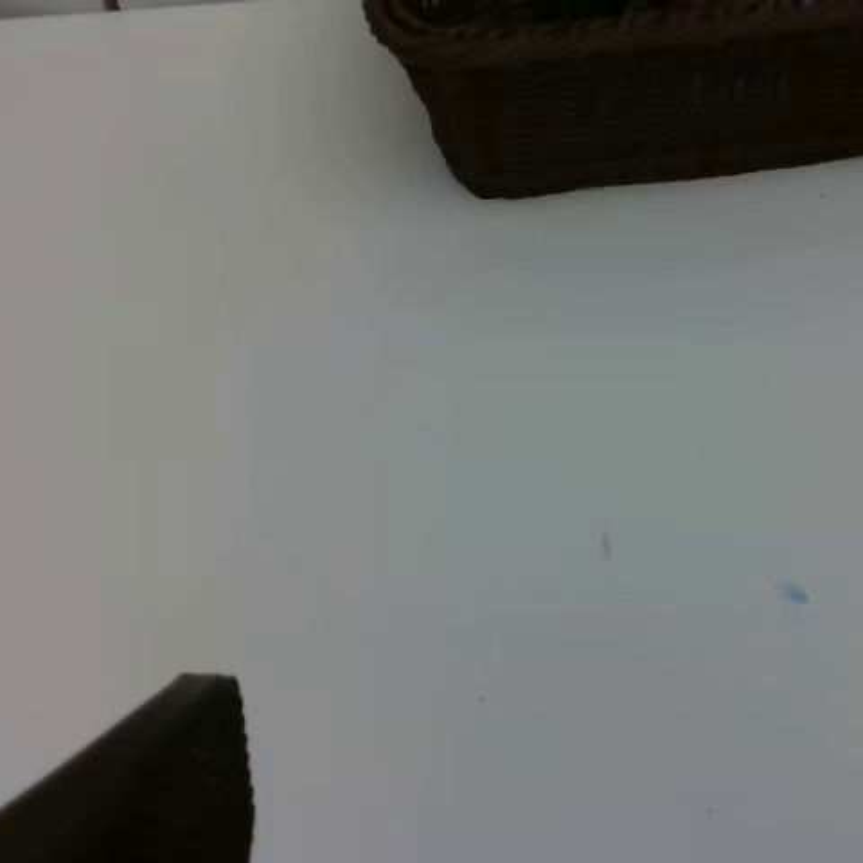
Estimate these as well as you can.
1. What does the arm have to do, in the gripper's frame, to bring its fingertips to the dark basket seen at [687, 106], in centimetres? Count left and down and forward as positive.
(-5, -2, 43)
